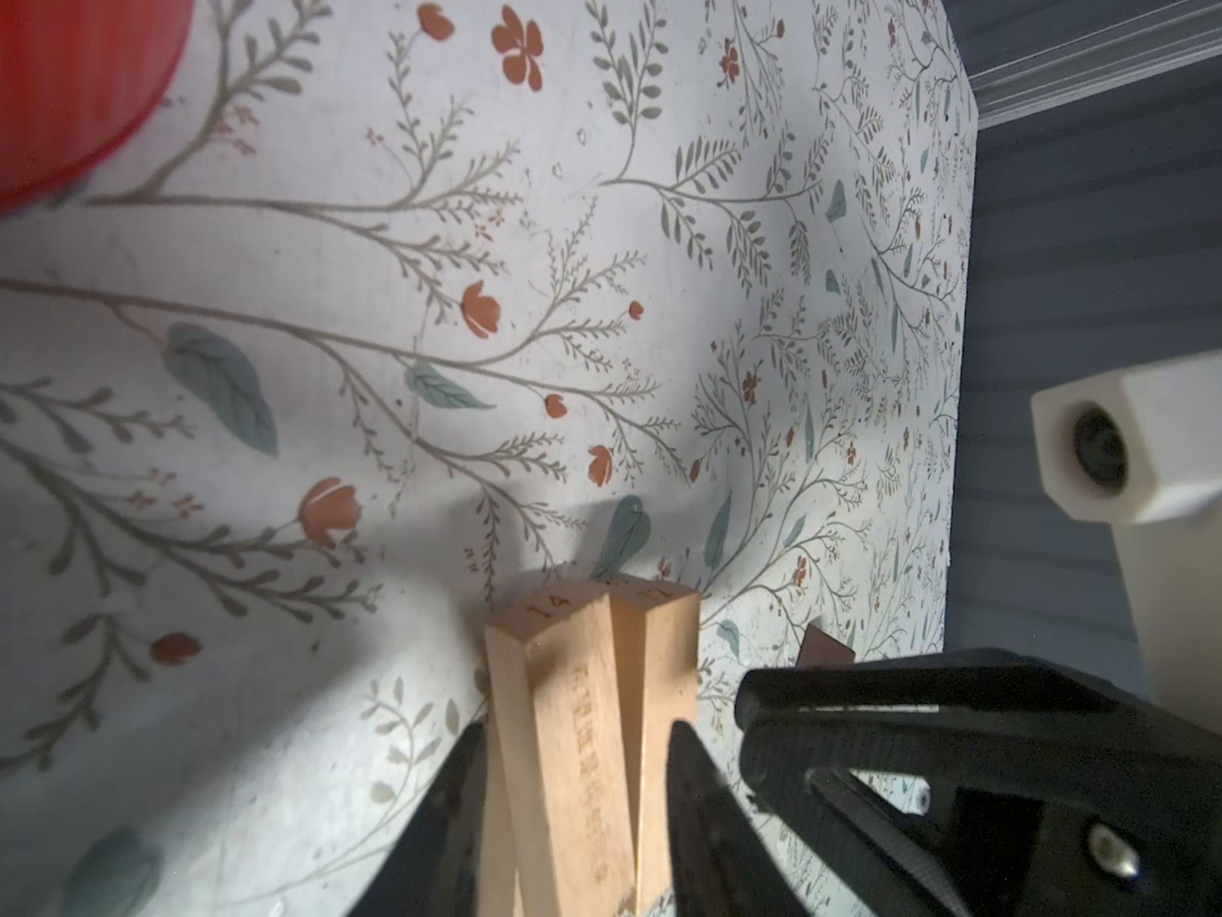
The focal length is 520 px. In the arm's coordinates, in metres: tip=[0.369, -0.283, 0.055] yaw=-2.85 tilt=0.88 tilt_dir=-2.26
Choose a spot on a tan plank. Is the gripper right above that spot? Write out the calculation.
Tan plank: at (552, 657)
Going straight down, the gripper lands at: (517, 725)
Gap right in the image: about 0.007 m
Gap up in the image: about 0.012 m
Image right, in the arm's axes = (cos(yaw), sin(yaw)) = (cos(-2.85), sin(-2.85)) = (-0.958, -0.287)
Image up, in the arm's axes = (-sin(yaw), cos(yaw)) = (0.287, -0.958)
Move = gap right * image right + gap up * image up = 0.007 * (-0.958, -0.287) + 0.012 * (0.287, -0.958) = (-0.003, -0.014) m
Goal = tip + move = (0.369, -0.283) + (-0.003, -0.014) = (0.366, -0.297) m
Length of the move = sqrt((-0.003)^2 + (-0.014)^2) = 0.014 m
Lined up (within 0.02 m)? 0.014 < 0.02, so yes
